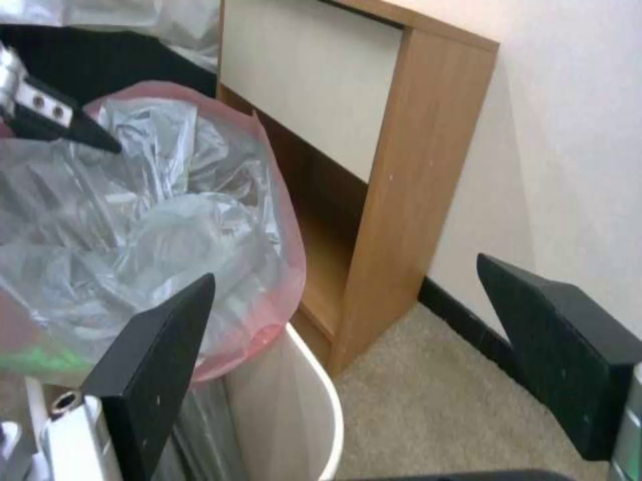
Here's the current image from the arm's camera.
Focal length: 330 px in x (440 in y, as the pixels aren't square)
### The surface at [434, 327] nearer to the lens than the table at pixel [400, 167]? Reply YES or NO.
NO.

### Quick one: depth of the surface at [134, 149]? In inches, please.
The range from the camera to the surface at [134, 149] is 10.5 inches.

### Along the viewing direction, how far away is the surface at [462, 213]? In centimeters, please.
In camera coordinates, the surface at [462, 213] has a depth of 68.5 centimeters.

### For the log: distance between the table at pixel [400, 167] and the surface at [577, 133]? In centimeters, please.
Between the table at pixel [400, 167] and the surface at [577, 133], the distance is 32.3 centimeters.

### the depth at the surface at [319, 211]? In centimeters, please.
Along the camera's viewing axis, the surface at [319, 211] is 83.4 centimeters out.

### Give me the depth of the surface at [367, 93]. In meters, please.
Along the camera's viewing axis, the surface at [367, 93] is 0.410 meters out.

